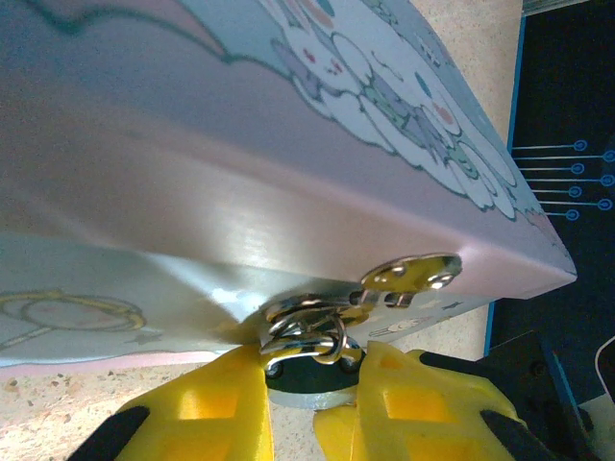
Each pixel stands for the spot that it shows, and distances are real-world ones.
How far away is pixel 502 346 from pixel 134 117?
0.180 meters

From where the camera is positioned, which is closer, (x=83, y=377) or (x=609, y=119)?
(x=83, y=377)

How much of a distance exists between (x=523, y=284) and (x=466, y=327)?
1.500 ft

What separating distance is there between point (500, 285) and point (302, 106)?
74 mm

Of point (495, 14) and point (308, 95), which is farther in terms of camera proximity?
point (495, 14)

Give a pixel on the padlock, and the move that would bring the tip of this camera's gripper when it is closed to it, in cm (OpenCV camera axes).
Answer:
(306, 382), offset (-0.2, -0.5, -2.2)

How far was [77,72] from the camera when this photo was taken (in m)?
0.030

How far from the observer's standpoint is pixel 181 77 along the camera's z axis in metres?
0.037

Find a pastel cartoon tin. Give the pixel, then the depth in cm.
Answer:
[288, 202], 4.5 cm

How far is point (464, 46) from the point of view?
418 mm

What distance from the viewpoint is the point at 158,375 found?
169mm

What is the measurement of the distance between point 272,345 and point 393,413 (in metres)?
0.027

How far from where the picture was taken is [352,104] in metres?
0.061

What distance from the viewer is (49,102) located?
0.029 metres

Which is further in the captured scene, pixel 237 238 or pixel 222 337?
pixel 222 337

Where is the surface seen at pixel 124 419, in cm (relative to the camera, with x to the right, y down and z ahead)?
(-2.9, 3.0, 5.8)

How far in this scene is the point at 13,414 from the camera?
12.9cm

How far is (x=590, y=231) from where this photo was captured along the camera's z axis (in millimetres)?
567

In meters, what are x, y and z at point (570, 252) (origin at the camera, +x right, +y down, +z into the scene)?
(0.413, 0.035, 0.581)
